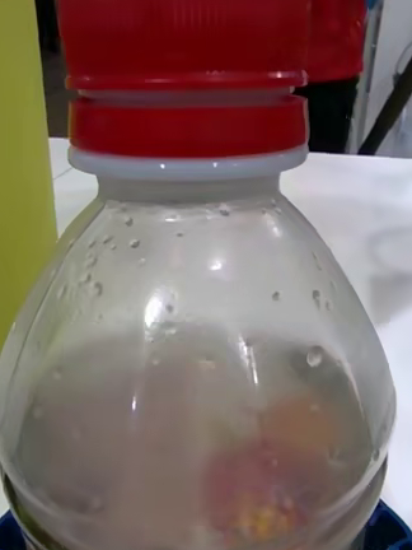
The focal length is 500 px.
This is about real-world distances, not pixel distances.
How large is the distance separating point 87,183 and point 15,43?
34.7 cm

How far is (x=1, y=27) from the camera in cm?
26.5

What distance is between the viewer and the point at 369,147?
117.9 cm

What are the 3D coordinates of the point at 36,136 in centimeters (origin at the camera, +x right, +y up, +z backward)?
(-10.4, 8.4, -31.3)

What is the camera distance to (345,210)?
54.1 centimetres

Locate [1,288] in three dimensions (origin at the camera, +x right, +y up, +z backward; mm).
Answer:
(-130, -9, -317)

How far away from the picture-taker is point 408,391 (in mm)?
295

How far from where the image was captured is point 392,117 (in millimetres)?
1134

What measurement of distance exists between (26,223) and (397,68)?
6.565 feet

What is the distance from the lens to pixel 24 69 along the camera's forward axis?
0.288m

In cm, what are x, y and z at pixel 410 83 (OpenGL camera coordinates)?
(43.3, 40.3, -109.9)

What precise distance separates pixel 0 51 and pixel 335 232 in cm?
33.2

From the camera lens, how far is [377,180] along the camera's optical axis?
624 millimetres

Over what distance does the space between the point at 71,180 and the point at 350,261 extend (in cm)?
36.6

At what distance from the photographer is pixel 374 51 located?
6.520 feet

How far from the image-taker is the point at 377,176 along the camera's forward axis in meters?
0.633
